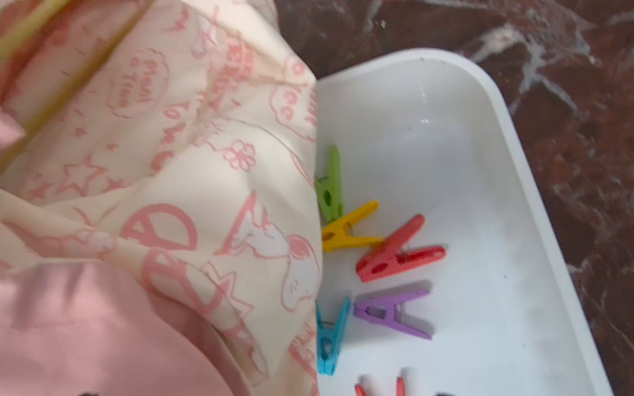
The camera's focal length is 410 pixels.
Query: What is the depth value of the point at 491,38?
Result: 312 mm
Query: Which of the two, the point at 431,116 or the point at 595,299, is further from the camera?
Result: The point at 431,116
Query: Measure the point at 431,116 to the point at 625,123, straight line.
Result: 110 mm
Query: Tell me if the point at 625,123 is beyond 500 mm from the camera. (yes/no)
Result: No
Query: How far is the point at 460,375 from me, looking through this camera?
Result: 262 mm
Query: How far is the point at 460,375 away from the point at 491,38?
Result: 218 mm
Query: Estimate the camera's range to the point at 595,318.
Result: 254 mm
Query: The point at 411,193: more than 200 mm from the lens or not? (yes/no)
Result: Yes
